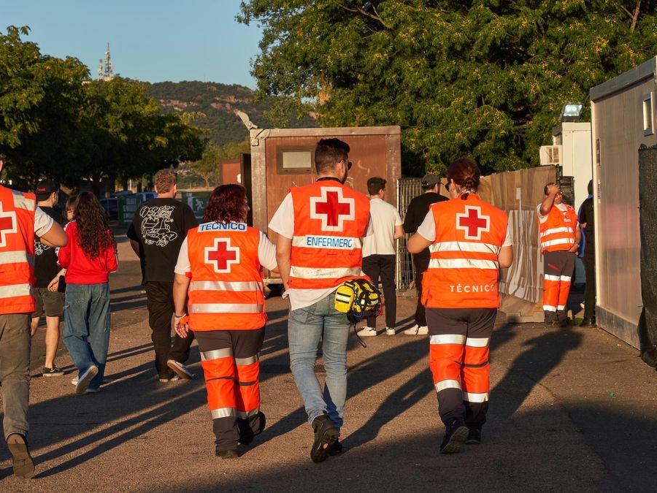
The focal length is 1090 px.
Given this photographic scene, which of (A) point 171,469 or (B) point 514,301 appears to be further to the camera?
(B) point 514,301

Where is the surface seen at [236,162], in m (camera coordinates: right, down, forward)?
(-2.16, -1.98, 25.73)

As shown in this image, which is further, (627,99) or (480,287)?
(627,99)

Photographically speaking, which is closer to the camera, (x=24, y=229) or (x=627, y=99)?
(x=24, y=229)

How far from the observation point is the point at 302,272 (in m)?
6.89

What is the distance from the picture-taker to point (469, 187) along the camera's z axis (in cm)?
718

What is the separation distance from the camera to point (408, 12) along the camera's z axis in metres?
27.5

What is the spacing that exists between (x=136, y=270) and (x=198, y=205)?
30.1 metres

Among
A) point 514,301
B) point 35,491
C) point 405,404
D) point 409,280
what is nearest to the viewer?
point 35,491

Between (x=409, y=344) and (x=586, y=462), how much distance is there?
5.81 m

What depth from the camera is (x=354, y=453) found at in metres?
6.97

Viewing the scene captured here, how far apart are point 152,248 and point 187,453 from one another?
2.99 metres

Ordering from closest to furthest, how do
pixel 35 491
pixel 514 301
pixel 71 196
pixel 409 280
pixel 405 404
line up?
pixel 35 491, pixel 405 404, pixel 71 196, pixel 514 301, pixel 409 280

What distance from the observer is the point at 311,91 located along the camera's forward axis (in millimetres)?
39342

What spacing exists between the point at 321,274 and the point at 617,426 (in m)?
2.42

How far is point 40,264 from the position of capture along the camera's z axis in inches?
427

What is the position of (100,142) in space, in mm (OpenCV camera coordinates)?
(-13718, -6279, 65320)

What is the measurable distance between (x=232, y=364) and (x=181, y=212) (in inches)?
121

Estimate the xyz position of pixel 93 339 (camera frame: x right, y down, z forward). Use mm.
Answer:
(-2106, 836, 9717)

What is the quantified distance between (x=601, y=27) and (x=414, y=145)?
5.37 metres

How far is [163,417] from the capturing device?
839 centimetres

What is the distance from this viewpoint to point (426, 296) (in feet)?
23.6

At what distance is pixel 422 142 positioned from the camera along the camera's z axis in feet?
91.5
